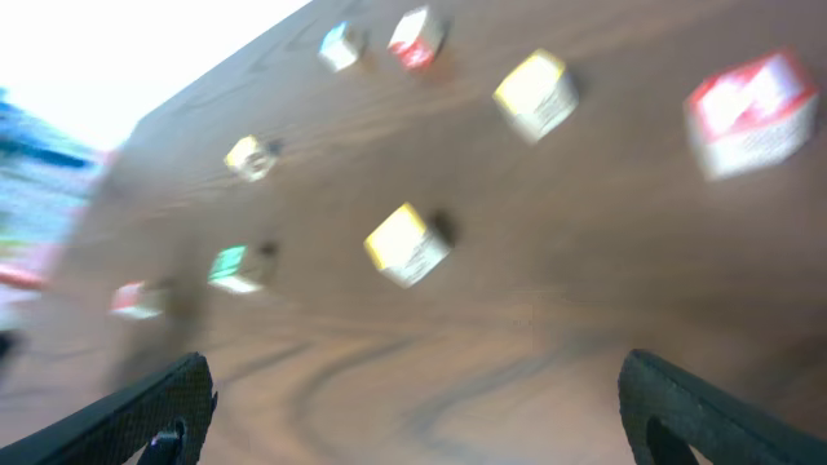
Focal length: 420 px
Query: On the screen, to get to the yellow block at (392, 243), which vertical direction does the cube at (751, 107) need to take?
Result: Down.
Query: Which side is the yellow block at (392, 243) on compared to the cube at (751, 107) in the image, right or left?
Result: Left.
Query: With respect to the yellow block at (392, 243), where is the cube at (751, 107) in depth from the camera: closer or farther?
Result: Closer.
